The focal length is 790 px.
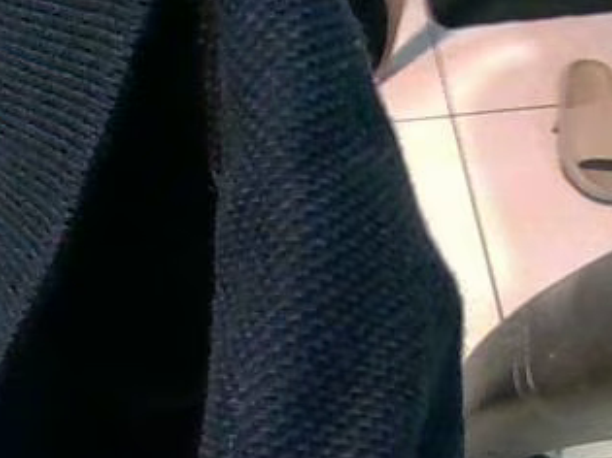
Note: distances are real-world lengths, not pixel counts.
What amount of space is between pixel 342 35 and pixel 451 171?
108.8 cm

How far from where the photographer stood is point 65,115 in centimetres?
7.1

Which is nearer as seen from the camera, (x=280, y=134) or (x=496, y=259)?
(x=280, y=134)

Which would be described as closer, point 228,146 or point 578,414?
point 228,146

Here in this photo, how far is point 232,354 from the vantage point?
0.199 feet

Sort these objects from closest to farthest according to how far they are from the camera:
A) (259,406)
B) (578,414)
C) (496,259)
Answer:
(259,406) < (578,414) < (496,259)

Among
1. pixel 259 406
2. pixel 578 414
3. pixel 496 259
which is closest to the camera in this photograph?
pixel 259 406

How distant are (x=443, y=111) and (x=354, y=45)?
3.791 feet

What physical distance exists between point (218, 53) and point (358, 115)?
0.01 m

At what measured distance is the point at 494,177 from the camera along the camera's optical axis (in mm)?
1116

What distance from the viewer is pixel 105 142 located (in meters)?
0.07

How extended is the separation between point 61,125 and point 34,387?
0.098 ft

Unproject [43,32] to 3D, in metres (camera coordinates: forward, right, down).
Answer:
(0.073, -0.024, -0.018)

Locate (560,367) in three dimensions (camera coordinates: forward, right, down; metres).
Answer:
(0.421, 0.135, 0.074)

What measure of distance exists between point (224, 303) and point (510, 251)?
1016 millimetres

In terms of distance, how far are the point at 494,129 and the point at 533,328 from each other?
76.3cm

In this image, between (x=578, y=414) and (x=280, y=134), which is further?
(x=578, y=414)

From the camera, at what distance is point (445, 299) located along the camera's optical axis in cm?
6.7

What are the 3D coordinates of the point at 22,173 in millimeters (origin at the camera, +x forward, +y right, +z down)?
(76, -27, -5)

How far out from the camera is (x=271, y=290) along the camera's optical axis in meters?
0.06

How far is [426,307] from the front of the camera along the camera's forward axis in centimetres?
6.3

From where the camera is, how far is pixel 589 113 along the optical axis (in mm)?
1141

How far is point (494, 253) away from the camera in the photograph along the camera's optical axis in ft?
3.42
